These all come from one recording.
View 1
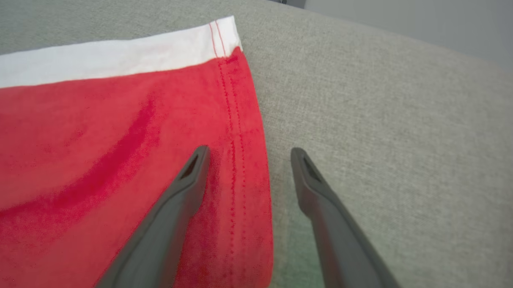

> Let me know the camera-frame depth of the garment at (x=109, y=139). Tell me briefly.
118 millimeters from the camera.
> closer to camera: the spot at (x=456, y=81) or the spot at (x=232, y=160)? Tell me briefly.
The spot at (x=232, y=160) is closest.
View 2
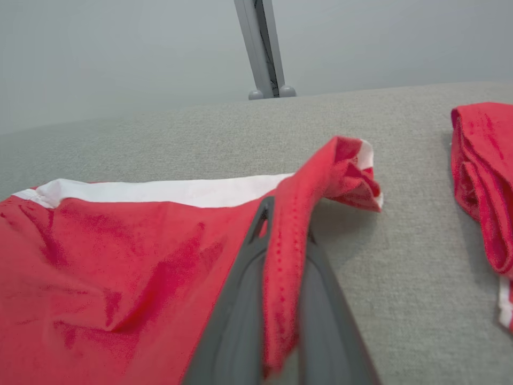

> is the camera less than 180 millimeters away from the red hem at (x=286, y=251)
Yes
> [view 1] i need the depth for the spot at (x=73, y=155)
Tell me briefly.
It's 113 millimeters away.
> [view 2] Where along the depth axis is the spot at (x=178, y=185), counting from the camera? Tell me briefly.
I'd estimate 233 millimeters.
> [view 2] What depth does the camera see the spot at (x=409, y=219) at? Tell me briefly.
Roughly 160 millimeters.
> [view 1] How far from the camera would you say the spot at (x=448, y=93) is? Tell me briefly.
It's roughly 162 millimeters from the lens.
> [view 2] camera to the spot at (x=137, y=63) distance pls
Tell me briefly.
Estimated at 644 millimeters.
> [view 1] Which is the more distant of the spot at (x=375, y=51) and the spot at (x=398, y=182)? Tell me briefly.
It's the spot at (x=375, y=51).
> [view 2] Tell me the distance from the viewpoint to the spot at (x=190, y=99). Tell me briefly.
The depth is 684 millimeters.
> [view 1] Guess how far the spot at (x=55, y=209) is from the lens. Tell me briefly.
Looks like 104 millimeters.
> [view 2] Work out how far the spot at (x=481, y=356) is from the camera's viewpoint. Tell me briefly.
Around 107 millimeters.
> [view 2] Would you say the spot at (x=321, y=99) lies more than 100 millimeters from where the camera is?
Yes
